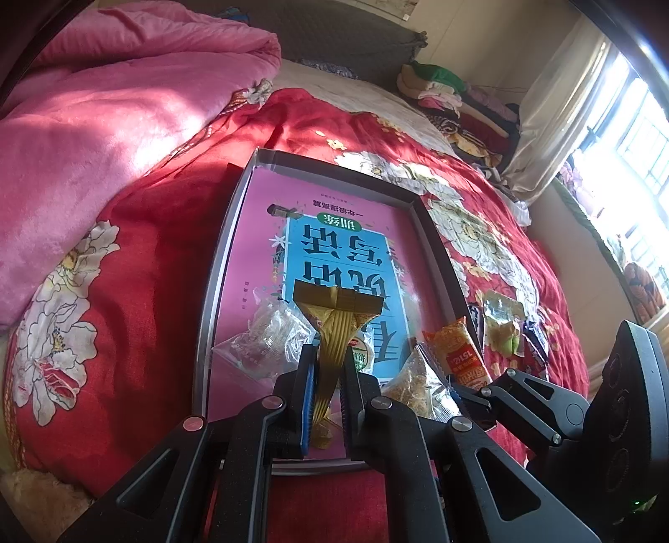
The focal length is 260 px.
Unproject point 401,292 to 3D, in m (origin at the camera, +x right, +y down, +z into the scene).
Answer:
(0.071, 0.006, 0.249)

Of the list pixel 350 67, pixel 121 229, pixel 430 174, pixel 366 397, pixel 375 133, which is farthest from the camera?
pixel 350 67

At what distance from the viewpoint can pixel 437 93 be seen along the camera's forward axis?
1.221 meters

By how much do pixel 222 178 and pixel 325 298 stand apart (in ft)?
0.664

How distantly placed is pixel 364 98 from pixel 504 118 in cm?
129.3

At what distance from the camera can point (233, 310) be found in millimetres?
178

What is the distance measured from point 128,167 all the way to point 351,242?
24.9 centimetres

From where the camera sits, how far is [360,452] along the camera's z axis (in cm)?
6.8

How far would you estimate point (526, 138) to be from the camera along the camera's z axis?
1.220m

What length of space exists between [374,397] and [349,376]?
1.5 centimetres

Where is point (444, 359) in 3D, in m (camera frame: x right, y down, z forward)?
(0.098, 0.062, 0.198)

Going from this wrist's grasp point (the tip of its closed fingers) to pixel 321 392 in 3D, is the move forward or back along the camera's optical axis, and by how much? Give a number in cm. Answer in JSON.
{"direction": "back", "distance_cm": 2.0}

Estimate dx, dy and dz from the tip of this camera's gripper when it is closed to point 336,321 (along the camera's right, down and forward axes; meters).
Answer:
(0.003, -0.019, -0.018)

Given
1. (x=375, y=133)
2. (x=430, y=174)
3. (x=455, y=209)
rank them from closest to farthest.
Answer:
(x=455, y=209) < (x=430, y=174) < (x=375, y=133)

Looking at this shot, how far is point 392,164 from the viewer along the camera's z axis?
436 mm

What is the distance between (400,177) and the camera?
1.304 feet

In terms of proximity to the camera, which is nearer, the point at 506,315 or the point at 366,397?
the point at 366,397

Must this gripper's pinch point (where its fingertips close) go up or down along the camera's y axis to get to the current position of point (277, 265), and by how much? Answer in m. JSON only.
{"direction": "up", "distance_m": 0.053}

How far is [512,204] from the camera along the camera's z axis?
115.8cm

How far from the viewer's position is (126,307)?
0.146 m

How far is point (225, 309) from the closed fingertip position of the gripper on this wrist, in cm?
8.9

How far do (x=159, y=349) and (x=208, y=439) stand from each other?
0.110 meters

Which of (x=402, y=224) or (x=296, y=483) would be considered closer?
(x=296, y=483)

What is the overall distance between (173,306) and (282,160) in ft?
0.680

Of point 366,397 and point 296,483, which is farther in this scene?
point 296,483

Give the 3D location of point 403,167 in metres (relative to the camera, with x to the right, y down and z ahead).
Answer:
(0.145, -0.231, 0.451)

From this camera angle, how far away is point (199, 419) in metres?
0.066
